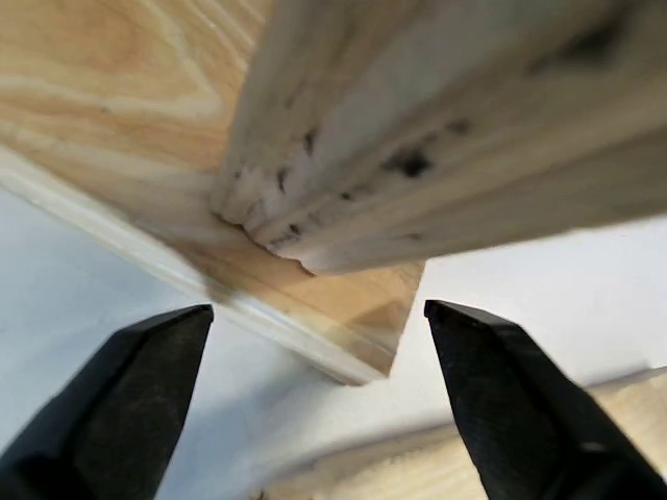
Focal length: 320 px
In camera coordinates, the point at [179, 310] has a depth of 9 centimeters.
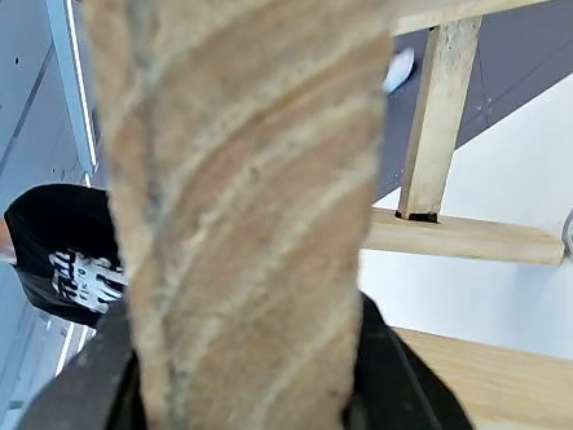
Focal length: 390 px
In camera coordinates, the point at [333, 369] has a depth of 6 centimeters.
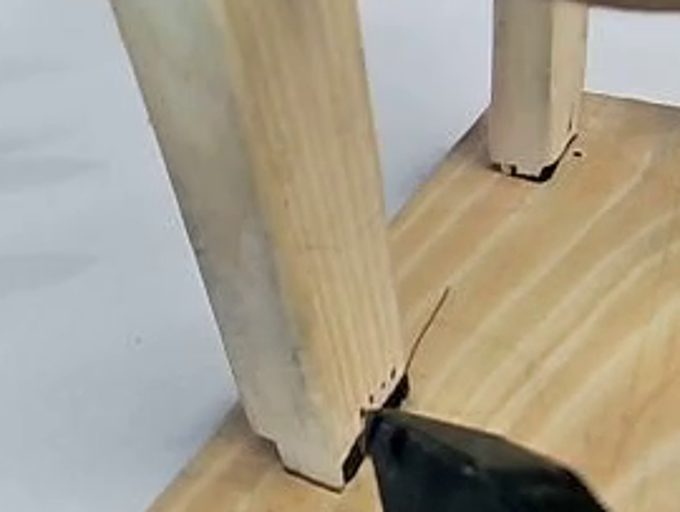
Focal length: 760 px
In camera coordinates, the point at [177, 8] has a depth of 9 centimeters.
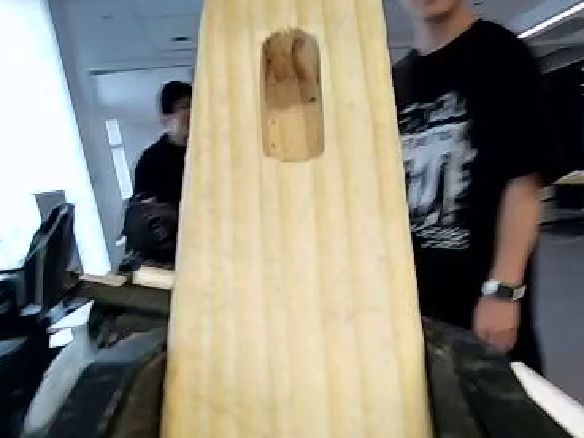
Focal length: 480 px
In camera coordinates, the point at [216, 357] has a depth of 8 centimeters.
